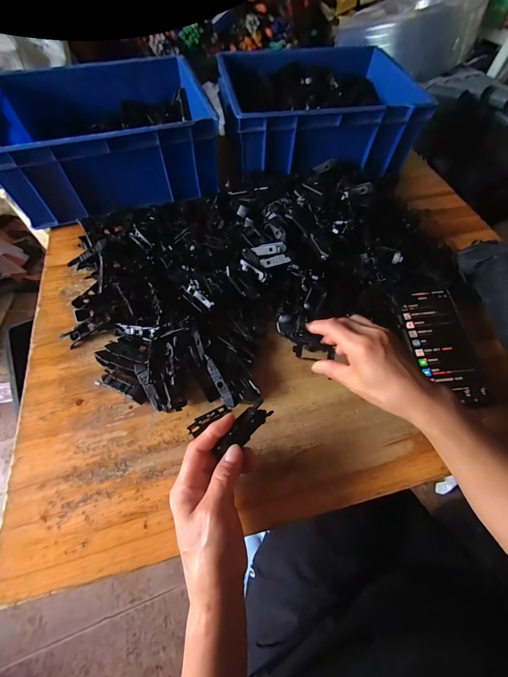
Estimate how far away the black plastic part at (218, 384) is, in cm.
32.3
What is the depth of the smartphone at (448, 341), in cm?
36.0
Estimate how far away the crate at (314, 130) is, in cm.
54.2
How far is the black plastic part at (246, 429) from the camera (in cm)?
26.6
